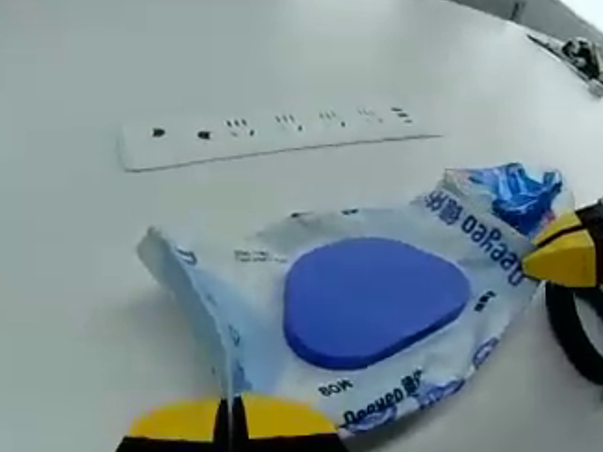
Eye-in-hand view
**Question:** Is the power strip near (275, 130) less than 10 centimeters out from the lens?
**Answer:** no

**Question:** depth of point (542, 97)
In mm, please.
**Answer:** The camera is 583 millimeters from point (542, 97).

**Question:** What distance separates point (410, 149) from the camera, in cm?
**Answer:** It's about 32.8 centimeters away.

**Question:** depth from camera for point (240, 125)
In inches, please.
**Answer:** Close to 11.5 inches.

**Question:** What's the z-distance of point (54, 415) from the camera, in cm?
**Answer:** I'd say 13.0 centimeters.

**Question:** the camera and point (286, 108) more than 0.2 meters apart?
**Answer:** yes

